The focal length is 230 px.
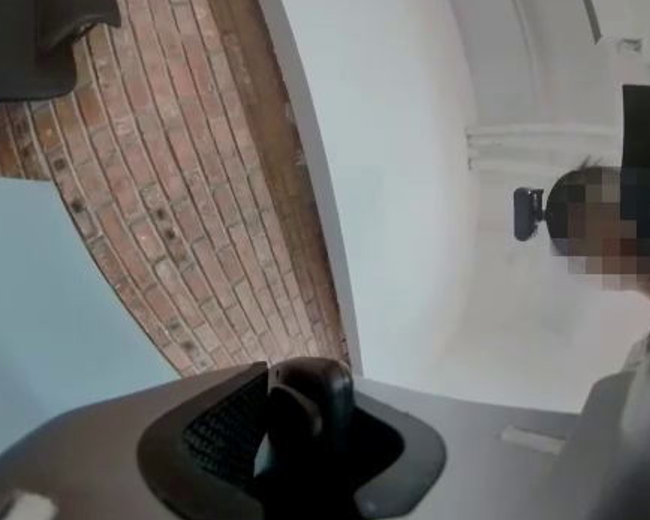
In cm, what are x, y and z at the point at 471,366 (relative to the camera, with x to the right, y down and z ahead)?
(135.9, 95.8, 184.3)

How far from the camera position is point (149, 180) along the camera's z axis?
1.420ft

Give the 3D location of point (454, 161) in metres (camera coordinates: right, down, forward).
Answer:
(0.775, -0.572, 1.215)

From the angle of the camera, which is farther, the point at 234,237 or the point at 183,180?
the point at 234,237

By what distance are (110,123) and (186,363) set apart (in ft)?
2.367

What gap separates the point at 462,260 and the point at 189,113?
1.898 m

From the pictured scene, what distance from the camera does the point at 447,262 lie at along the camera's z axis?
4.747 ft

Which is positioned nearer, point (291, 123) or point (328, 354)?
point (291, 123)

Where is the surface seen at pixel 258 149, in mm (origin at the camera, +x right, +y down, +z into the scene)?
(-189, -330, 608)

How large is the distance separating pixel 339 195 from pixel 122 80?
66.6 cm

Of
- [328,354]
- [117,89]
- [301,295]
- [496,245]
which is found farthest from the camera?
[496,245]

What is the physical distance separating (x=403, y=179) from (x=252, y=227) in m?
0.629

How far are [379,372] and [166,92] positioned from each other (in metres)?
1.508

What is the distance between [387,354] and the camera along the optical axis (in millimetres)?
1201

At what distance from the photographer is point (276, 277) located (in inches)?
30.27

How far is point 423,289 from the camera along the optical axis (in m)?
1.278

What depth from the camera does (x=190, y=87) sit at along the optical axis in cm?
43.2

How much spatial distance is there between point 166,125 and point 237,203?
11.15 inches

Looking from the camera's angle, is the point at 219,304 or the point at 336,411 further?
the point at 219,304

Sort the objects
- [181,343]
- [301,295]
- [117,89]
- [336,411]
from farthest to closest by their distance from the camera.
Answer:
[301,295]
[181,343]
[117,89]
[336,411]

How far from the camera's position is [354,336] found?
999 mm

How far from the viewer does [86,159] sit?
0.316 meters

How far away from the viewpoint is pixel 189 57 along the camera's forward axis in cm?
40.1
